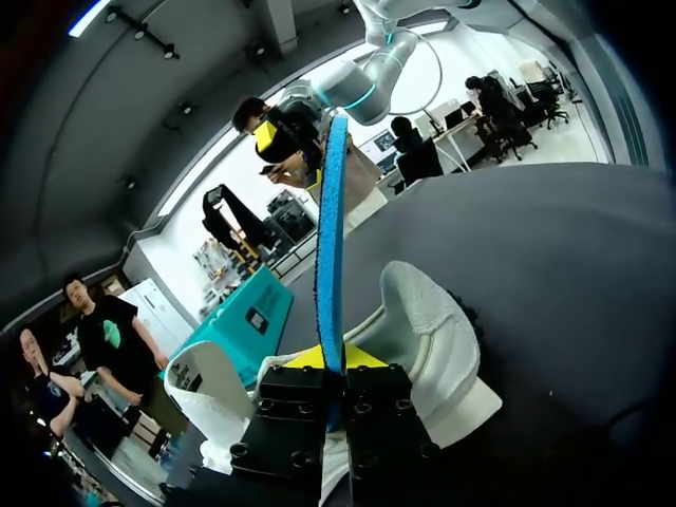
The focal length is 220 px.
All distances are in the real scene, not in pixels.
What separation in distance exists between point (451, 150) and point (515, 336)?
336.2 centimetres

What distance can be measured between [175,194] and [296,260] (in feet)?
6.87

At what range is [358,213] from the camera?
1.09m

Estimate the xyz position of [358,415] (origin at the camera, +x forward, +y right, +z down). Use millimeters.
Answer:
(61, 7, 52)

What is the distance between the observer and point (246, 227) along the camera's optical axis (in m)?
2.25

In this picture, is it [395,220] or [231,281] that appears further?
[231,281]

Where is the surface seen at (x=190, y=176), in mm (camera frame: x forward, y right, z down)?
(2507, -2057, -1155)

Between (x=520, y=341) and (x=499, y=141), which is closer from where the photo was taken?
(x=520, y=341)

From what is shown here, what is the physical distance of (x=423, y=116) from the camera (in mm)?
2640

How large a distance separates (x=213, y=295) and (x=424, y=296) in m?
3.58

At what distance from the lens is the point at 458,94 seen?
255.0cm

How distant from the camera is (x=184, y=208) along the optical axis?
2929 millimetres

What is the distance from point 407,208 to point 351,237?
10.35 inches

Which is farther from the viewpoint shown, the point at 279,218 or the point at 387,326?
the point at 279,218

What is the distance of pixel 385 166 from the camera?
2.84m

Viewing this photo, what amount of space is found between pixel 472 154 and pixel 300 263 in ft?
10.62

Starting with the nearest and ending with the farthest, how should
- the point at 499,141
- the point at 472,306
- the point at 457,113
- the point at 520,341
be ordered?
the point at 520,341
the point at 472,306
the point at 499,141
the point at 457,113

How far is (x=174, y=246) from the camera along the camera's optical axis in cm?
301.9

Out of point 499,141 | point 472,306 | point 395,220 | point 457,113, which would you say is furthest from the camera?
point 457,113

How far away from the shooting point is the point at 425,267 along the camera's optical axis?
0.32 metres

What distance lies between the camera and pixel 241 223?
7.327ft

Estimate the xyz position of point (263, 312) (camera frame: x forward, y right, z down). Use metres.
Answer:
(0.492, -0.170, 0.125)

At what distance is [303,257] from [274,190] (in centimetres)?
102.4
